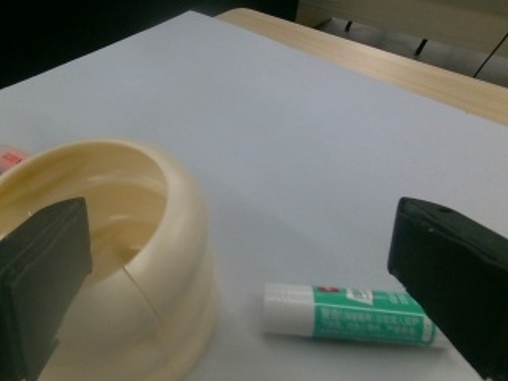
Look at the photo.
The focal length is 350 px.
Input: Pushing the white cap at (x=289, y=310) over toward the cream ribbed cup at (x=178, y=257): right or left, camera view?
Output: Left
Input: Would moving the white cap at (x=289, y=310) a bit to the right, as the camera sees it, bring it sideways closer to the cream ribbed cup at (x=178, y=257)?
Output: No
